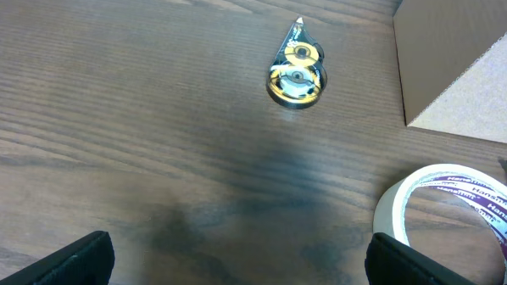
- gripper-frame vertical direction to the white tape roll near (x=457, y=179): down
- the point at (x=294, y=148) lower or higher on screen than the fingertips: higher
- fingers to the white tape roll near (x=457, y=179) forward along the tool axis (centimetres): 8
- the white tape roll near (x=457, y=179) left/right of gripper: right
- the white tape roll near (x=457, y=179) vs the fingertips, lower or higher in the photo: higher
